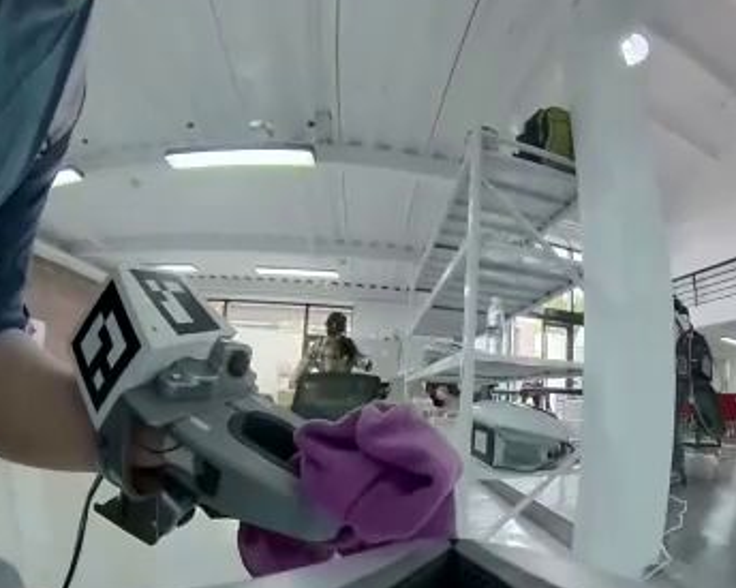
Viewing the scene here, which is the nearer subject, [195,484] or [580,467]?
[195,484]

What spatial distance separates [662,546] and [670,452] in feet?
1.442

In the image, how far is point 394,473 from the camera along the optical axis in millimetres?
129

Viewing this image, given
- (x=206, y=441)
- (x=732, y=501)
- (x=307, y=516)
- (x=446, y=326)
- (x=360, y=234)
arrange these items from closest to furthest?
(x=307, y=516)
(x=206, y=441)
(x=732, y=501)
(x=446, y=326)
(x=360, y=234)

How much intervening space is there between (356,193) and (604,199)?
282.4cm

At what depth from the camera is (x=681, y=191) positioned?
4973mm

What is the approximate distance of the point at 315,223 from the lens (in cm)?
428.0

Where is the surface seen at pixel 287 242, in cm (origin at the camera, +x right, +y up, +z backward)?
(-109.8, 71.2, -471.3)

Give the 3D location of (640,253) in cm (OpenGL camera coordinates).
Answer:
(88.1, 19.5, -86.3)

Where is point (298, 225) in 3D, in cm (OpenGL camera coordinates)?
(-88.5, 87.3, -436.9)

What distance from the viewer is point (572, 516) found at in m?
1.038

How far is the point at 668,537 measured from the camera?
669mm

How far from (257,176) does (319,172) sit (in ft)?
2.136

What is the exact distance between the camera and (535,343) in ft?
17.478

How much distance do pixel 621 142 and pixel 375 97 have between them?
178.6 cm

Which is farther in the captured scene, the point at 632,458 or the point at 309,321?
the point at 309,321

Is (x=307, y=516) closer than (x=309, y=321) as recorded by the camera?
Yes

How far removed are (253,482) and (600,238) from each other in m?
1.233

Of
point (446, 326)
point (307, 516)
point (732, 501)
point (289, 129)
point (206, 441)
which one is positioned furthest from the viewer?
point (289, 129)

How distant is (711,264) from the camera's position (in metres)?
4.344

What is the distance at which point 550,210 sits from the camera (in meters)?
1.555

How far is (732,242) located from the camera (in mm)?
3916

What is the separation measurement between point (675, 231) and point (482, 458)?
26.112 feet
